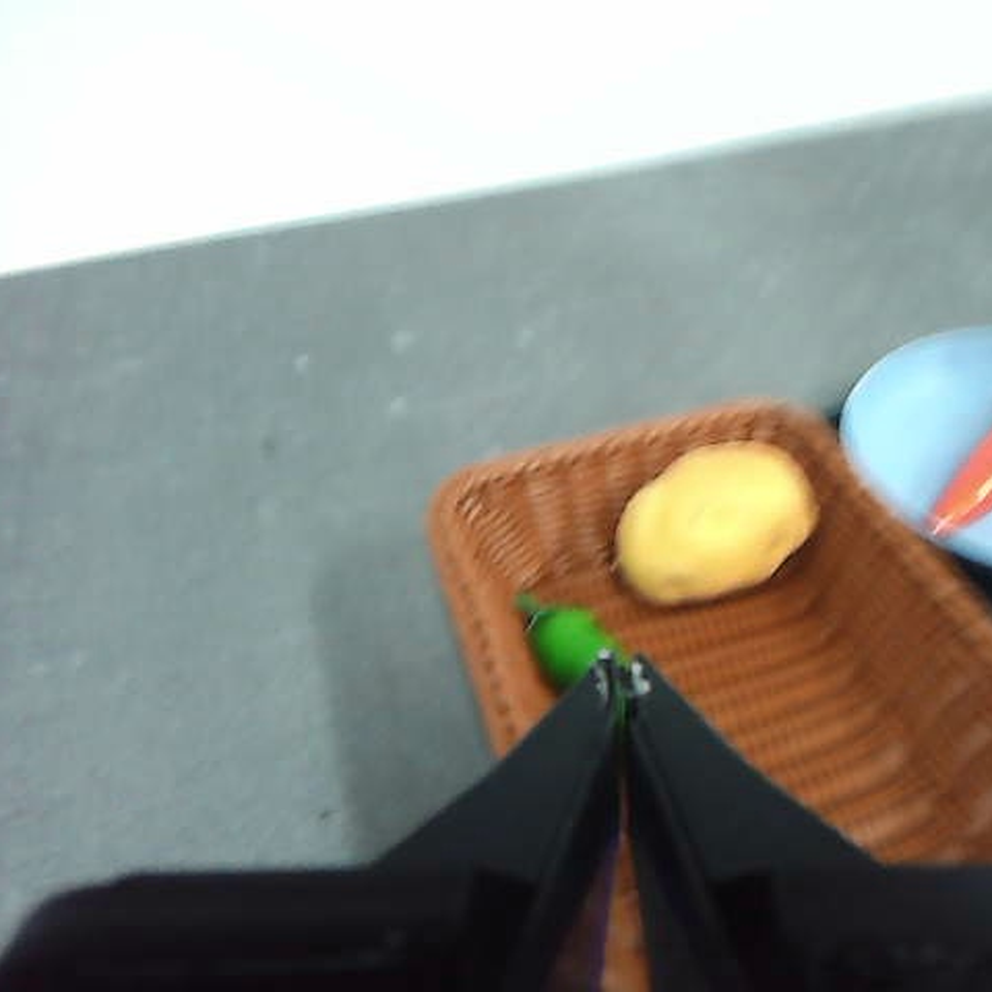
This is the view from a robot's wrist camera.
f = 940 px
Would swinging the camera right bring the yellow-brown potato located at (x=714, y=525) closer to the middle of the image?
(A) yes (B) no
(A) yes
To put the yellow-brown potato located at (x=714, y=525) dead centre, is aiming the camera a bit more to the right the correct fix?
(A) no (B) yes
(B) yes
